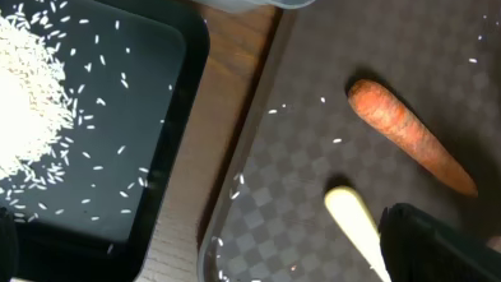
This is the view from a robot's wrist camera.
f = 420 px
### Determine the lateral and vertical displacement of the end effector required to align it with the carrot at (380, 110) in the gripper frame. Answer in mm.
135mm to the right, 79mm down.

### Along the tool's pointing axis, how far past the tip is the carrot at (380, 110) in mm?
191mm.

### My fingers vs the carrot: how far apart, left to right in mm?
135mm to the right.

